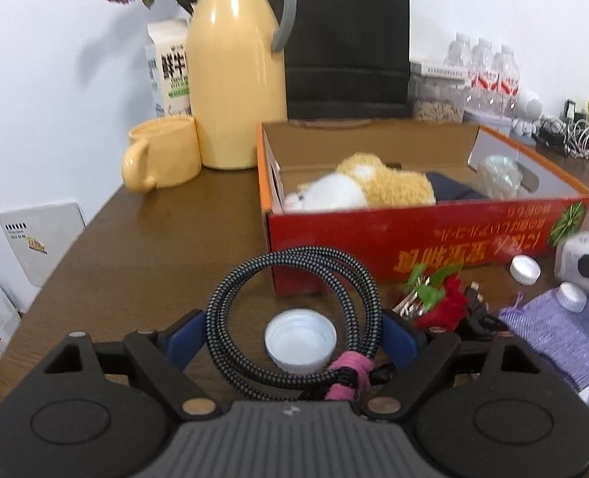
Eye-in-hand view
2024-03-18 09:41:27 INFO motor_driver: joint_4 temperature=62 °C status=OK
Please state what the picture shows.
The picture shows a gripper in front of a brown table that holds a coiled dark cord, a red box of assorted items, a yellow mug and a tall yellow pitcher.

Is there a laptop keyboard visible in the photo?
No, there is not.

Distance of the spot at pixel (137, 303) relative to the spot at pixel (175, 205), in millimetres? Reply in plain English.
157 millimetres or so.

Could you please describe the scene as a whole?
A dark tabletop against a pale wall is cluttered with household items, including an open red box, a yellow mug and a tall yellow container. Several clear bottles stand in the background, while a looped dark cord with a pink tie and a round white object appear near the front. Dark gripper parts with blue sections extend across the bottom of the view.

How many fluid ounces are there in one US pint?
16 fluid ounces

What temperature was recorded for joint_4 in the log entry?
62 °C

